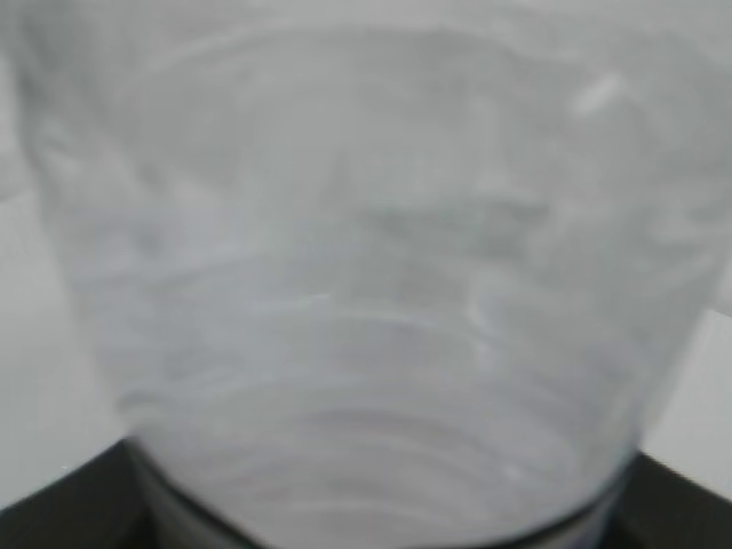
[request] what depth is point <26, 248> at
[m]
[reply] 0.395
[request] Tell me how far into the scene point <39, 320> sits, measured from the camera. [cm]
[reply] 33.5
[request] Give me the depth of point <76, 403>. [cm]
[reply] 28.5
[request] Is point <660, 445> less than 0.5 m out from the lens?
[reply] Yes
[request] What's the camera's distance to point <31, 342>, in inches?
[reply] 12.6
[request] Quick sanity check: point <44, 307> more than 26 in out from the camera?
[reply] No
